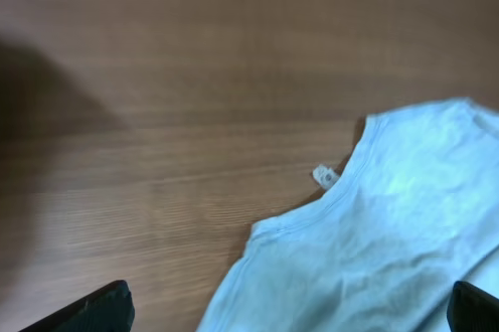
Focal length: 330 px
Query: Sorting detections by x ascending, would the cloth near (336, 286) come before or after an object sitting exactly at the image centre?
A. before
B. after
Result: B.
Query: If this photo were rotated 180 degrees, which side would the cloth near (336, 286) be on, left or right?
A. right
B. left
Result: B.
